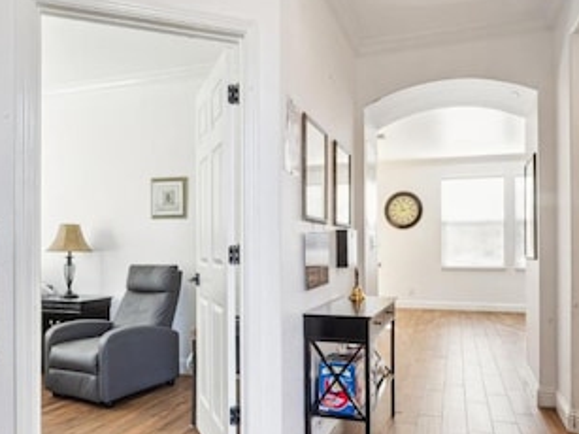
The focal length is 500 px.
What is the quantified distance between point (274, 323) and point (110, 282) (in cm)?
300

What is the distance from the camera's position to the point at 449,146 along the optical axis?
797 centimetres

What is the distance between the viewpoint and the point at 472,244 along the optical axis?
28.9ft

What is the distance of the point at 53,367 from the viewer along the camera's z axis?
360 centimetres

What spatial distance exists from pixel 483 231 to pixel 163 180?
20.4 feet

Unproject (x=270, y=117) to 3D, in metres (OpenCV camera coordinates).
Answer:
(-0.08, -0.43, 2.26)

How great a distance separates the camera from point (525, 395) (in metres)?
3.65

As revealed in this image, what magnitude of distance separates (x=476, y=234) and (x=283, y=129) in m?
7.34

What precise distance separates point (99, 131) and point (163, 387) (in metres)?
2.53

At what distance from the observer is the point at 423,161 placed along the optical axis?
9058 millimetres

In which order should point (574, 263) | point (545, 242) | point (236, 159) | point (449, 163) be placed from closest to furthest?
point (236, 159) < point (574, 263) < point (545, 242) < point (449, 163)

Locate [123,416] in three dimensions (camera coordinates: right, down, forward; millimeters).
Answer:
(-1115, 1349, 3261)

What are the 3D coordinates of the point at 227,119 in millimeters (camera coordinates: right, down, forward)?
(-280, -433, 2306)

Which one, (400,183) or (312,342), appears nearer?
(312,342)

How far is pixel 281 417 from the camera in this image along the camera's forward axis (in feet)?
7.16

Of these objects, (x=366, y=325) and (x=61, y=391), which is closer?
(x=366, y=325)

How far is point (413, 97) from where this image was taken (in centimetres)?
427

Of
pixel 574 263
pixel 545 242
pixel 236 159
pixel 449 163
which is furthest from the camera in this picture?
pixel 449 163

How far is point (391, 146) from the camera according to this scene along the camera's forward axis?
7.98 m

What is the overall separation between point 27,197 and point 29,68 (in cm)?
48

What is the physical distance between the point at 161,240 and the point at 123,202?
21.2 inches

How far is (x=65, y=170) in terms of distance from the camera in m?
4.90

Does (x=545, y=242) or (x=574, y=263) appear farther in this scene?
(x=545, y=242)
